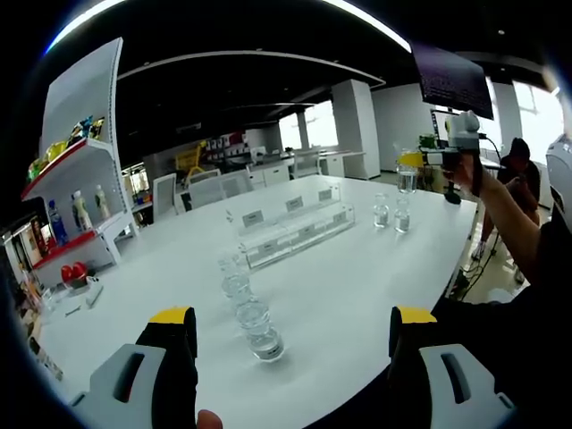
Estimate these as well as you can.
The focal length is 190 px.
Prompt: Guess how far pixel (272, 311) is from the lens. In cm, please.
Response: Somewhere near 29.5 cm.

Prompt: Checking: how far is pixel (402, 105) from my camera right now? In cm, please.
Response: Close to 374.6 cm.

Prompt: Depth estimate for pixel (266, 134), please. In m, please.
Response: Somewhere near 5.699 m.

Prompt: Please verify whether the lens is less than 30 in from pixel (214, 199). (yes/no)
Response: No

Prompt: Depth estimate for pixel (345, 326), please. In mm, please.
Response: Around 241 mm.

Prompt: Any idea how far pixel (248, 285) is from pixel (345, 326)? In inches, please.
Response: Just about 6.1 in.

